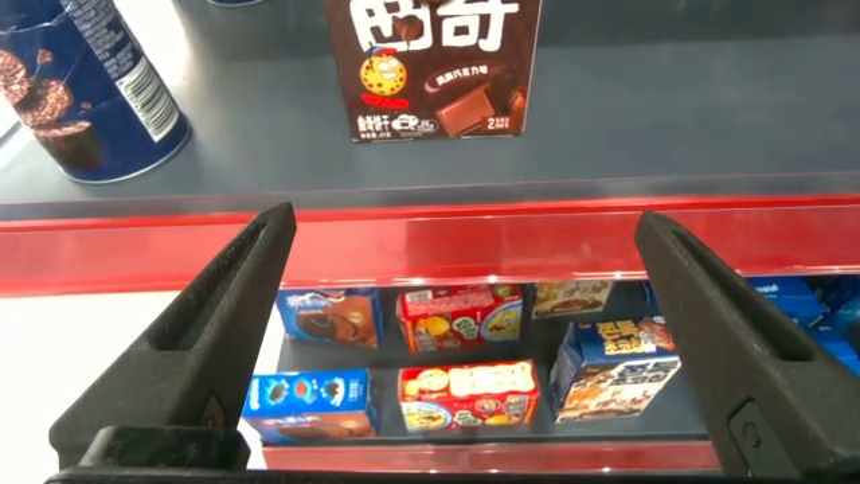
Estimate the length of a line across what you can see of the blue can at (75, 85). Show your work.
Real span ≈ 6.1 cm
Opposite edges: (20, 120), (139, 45)
Apparent span = √((139 − 20)² + (120 − 45)²) = 141 px
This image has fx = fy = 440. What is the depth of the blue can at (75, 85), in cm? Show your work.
Distance = focal length × real span ÷ apparent span = 440 × 6.1 ÷ 141 = 19.0 cm
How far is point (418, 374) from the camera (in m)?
0.48
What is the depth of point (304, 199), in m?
0.21
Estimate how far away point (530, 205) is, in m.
0.20
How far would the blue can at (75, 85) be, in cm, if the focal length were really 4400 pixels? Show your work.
Distance = focal length × real span ÷ apparent span = 4400 × 6.1 ÷ 141 = 190.4 cm
